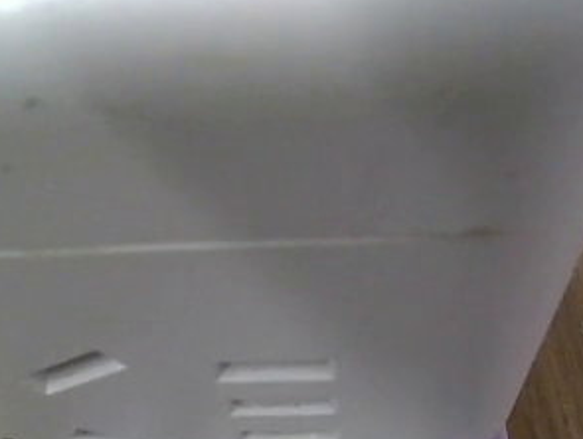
The camera is separated from the point at (423, 404) by 0.06 meters.
From the viewpoint, the point at (570, 392) is farther than the point at (44, 6) by approximately 0.09 meters.
Comparing how far the point at (216, 153) and the point at (83, 436) are from the camera, the nearer is the point at (216, 153).
Relative to the camera, the point at (439, 38) sits at a depth of 0.03 meters.
The Euclidean distance from the point at (44, 6) to the point at (423, 404) measures 0.04 meters.
The point at (236, 258) sits 0.04 meters from the camera.
